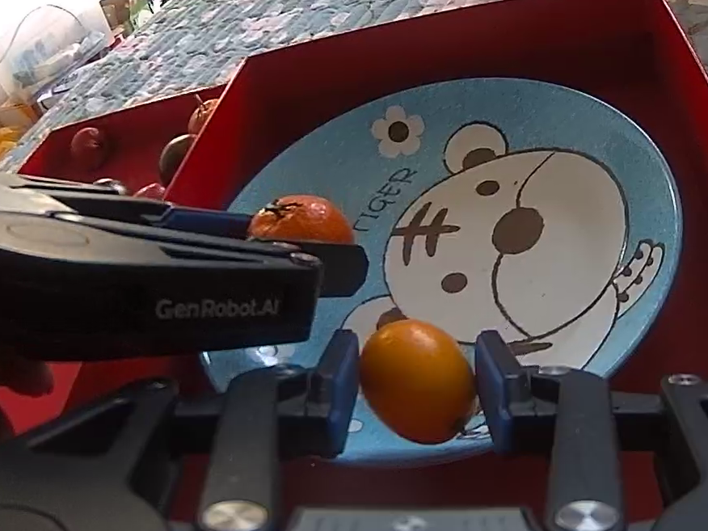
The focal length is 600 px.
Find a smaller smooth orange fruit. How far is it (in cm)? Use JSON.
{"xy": [416, 378], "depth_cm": 13.5}
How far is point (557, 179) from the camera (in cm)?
27.4
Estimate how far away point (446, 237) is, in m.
0.274
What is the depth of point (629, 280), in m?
0.215
